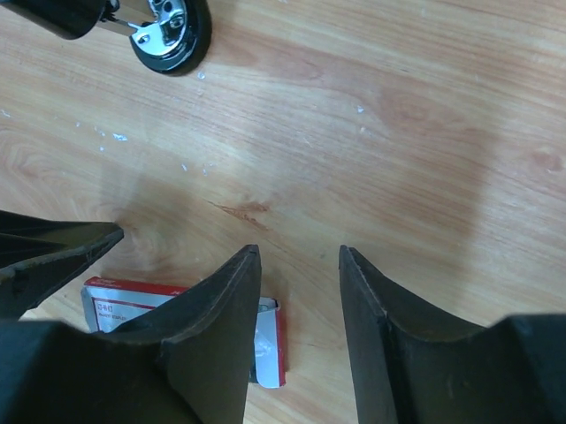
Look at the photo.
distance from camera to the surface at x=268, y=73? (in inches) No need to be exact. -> about 6 in
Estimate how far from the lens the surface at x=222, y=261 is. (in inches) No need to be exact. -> about 7 in
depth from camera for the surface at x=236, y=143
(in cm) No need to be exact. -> about 16 cm
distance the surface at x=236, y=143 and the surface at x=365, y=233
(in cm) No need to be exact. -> about 6 cm
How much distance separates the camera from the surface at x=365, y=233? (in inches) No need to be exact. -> about 6 in
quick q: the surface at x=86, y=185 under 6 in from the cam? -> nope
